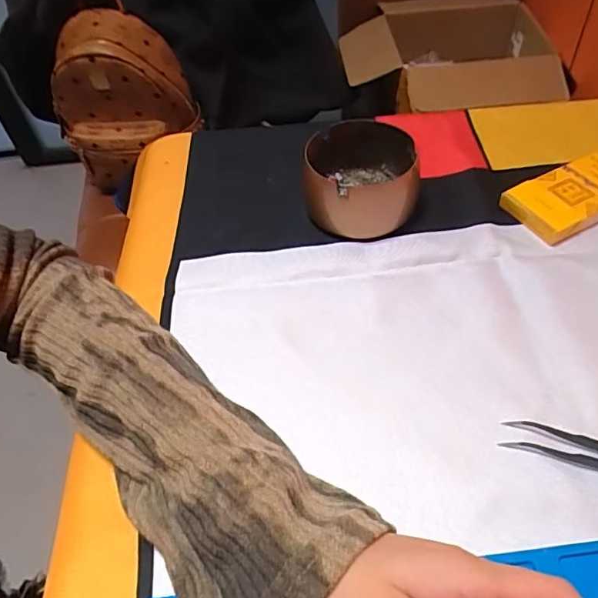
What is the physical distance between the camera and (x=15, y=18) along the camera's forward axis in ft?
3.069

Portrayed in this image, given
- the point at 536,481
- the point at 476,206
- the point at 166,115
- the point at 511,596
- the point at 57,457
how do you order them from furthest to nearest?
the point at 57,457 > the point at 166,115 > the point at 476,206 > the point at 536,481 > the point at 511,596

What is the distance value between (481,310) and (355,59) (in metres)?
0.833

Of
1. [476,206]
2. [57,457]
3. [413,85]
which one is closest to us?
[476,206]

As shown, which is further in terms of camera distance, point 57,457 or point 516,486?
point 57,457

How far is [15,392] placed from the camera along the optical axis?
1283 millimetres

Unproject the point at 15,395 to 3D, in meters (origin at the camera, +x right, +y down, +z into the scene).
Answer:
(-0.680, 0.233, 1.280)

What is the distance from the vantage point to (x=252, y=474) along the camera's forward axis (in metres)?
0.224

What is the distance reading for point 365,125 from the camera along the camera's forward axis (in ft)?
1.331

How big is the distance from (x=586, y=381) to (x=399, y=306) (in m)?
0.122

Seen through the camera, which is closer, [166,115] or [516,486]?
[516,486]

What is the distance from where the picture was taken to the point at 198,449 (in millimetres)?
234

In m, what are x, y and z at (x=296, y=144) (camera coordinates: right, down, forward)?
(-0.001, -0.139, 0.479)

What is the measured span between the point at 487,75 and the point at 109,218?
2.380ft

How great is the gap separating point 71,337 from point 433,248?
9.80 inches

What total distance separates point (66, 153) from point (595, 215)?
1.764 meters

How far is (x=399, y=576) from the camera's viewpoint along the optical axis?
0.608ft

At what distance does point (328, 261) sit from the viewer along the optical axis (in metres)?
0.387

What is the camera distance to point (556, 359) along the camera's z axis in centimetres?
31.3

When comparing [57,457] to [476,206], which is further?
[57,457]

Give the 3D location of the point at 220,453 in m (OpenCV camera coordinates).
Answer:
(-0.035, 0.069, 0.230)

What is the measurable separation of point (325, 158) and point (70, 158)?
5.207 feet

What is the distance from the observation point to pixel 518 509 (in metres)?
0.259
